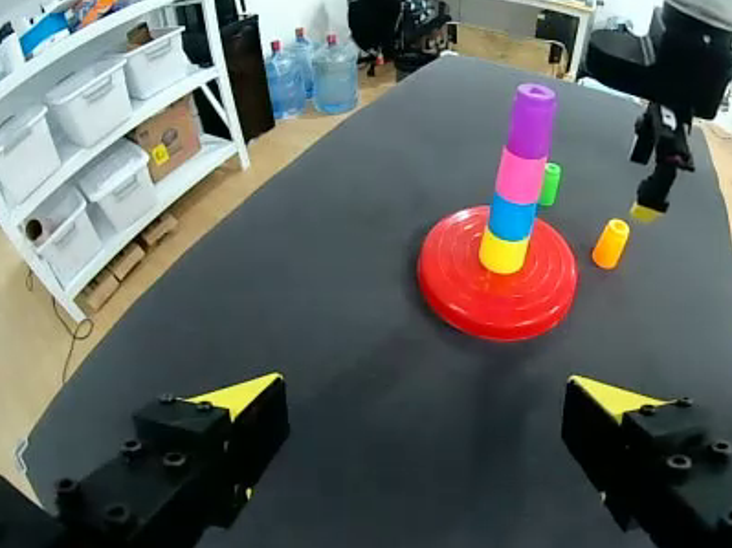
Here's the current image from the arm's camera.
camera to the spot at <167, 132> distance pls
about 148.1 cm
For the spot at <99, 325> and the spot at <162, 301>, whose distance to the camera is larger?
the spot at <99, 325>
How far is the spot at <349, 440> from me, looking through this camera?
about 30.3 cm
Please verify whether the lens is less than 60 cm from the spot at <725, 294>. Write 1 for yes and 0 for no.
1
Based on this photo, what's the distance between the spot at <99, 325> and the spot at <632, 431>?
about 167.6 cm
